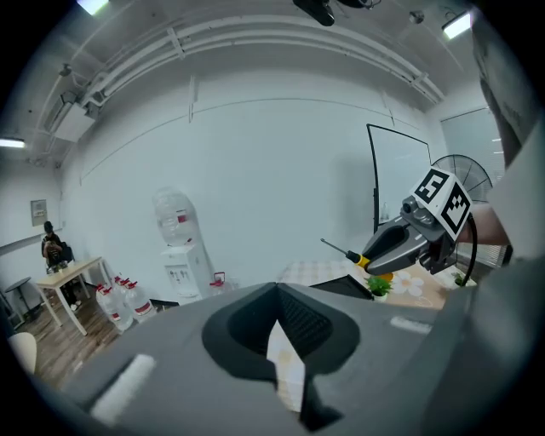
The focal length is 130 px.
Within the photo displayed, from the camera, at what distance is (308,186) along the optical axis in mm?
1118

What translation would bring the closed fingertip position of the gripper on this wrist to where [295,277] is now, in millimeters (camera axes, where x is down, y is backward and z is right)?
(242, -497, 98)

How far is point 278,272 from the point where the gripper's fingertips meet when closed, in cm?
123.6

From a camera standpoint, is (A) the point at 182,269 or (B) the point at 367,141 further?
(B) the point at 367,141

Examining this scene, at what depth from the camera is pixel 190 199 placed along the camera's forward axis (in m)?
1.047

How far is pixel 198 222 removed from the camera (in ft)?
3.589

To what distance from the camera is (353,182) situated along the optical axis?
1136 millimetres

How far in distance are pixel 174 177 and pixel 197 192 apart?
0.931 ft

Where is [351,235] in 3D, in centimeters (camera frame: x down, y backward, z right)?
(17.9, -121.7, 80.7)

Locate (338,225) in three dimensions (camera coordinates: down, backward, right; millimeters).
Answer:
(68, -1192, 639)

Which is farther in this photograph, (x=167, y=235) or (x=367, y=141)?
(x=367, y=141)

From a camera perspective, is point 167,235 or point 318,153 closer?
point 167,235

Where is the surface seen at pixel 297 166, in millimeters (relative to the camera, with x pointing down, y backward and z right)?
(-461, -1082, 210)

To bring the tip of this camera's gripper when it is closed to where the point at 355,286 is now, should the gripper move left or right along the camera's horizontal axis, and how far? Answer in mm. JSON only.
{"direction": "right", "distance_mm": 268}

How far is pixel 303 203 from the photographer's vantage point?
1138 mm

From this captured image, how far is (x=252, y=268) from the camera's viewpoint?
1.217m

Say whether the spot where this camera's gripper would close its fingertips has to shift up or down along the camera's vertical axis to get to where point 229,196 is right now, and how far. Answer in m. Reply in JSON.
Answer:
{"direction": "up", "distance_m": 0.246}

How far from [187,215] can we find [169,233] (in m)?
0.219

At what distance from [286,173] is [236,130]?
23.43 inches

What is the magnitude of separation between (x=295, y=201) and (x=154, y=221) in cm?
140.4

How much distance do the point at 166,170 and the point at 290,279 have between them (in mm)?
1388

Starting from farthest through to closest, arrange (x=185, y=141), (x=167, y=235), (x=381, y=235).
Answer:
(x=185, y=141) > (x=167, y=235) > (x=381, y=235)

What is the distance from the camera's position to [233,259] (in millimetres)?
1186

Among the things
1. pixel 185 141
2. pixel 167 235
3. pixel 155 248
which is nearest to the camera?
pixel 167 235

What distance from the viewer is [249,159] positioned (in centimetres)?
104.1

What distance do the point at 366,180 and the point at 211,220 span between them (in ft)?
5.185

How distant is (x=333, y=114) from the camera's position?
1.024m
